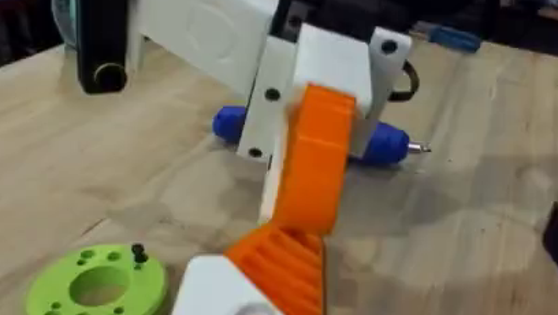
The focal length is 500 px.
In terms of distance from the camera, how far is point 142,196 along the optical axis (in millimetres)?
456

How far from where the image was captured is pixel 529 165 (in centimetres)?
53.7

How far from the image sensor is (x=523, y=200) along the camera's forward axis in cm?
47.8

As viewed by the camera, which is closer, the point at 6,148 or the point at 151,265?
the point at 151,265

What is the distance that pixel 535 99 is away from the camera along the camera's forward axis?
68.7 cm

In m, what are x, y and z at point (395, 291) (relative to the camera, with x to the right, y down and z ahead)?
(0.090, 0.102, 0.370)

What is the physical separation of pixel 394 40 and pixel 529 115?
0.490m

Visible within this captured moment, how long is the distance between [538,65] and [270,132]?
27.57 inches

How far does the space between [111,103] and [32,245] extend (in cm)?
24.5

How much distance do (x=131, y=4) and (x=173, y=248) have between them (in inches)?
7.50

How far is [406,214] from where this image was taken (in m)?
0.452

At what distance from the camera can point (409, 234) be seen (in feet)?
1.396

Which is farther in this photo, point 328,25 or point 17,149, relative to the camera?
point 17,149

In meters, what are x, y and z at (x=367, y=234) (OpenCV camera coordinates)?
(0.077, 0.067, 0.423)

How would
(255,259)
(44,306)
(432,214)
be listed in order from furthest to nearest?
1. (432,214)
2. (44,306)
3. (255,259)

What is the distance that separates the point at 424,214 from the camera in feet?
1.487

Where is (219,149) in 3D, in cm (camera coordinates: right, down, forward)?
(-6.1, -0.7, 52.7)

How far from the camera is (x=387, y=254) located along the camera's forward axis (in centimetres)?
40.4

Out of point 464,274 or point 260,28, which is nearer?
point 260,28

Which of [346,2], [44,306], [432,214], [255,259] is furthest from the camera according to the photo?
[432,214]

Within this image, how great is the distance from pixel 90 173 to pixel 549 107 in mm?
584

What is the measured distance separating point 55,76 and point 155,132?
193mm

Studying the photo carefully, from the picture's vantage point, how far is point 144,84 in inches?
25.67
